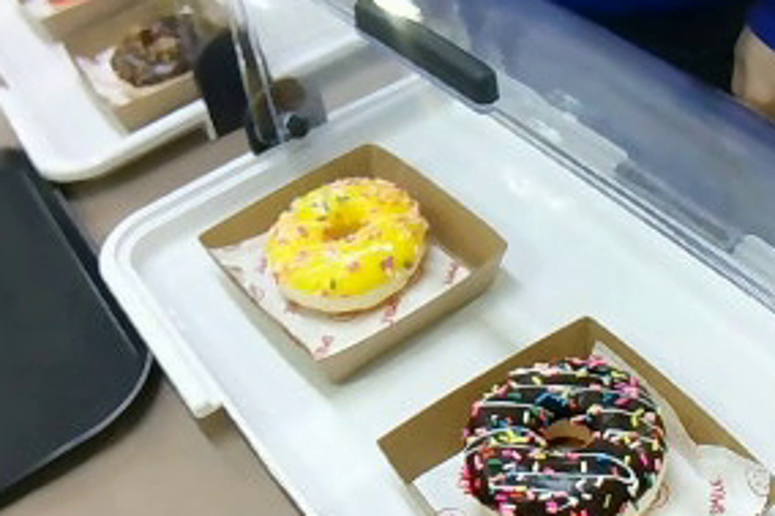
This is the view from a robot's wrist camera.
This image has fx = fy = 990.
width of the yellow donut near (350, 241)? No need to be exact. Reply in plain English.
Edge to edge, the yellow donut near (350, 241) spans 90 millimeters.

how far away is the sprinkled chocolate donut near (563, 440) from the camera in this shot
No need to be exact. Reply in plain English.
The sprinkled chocolate donut near (563, 440) lies at roughly 441 millimeters from the camera.

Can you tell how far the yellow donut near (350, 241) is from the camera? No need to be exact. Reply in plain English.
The camera is separated from the yellow donut near (350, 241) by 555 millimeters.

